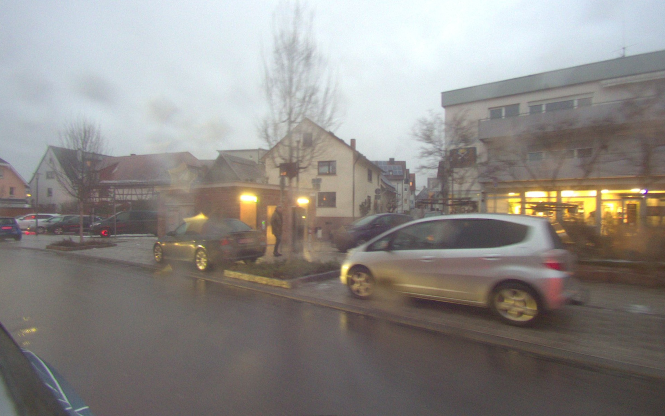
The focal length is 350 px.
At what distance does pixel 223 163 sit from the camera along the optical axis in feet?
143

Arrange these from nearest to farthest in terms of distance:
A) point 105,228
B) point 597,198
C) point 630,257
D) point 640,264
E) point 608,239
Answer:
1. point 640,264
2. point 630,257
3. point 608,239
4. point 597,198
5. point 105,228

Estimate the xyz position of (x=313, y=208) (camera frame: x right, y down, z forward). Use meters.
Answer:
(-0.83, 0.08, 20.18)

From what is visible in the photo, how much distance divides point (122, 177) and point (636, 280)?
5728 centimetres

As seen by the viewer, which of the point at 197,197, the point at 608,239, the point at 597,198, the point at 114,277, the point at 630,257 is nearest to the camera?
the point at 630,257

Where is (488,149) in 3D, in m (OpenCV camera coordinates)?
(11.15, -3.84, 23.86)

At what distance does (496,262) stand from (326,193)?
83.8 ft

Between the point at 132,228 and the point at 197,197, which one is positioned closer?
the point at 197,197

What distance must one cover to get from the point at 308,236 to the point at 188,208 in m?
7.95

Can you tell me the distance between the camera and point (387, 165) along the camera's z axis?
77.3 meters

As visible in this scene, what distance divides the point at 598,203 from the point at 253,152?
41.5 meters

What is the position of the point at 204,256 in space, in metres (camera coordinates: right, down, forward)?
(-3.35, 1.32, 9.42)

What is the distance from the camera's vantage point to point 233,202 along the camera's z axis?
15611mm

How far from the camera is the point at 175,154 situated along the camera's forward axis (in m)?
51.3

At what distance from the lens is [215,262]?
29.6 ft

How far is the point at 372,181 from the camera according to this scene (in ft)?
120

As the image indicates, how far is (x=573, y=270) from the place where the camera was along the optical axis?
4487 millimetres

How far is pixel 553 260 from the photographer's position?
4449 mm

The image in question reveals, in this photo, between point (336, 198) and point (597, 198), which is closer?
point (597, 198)

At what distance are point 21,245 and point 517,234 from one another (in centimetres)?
2518

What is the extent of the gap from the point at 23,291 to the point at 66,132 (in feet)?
40.9

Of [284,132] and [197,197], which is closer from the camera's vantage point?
[284,132]

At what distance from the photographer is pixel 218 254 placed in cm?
895
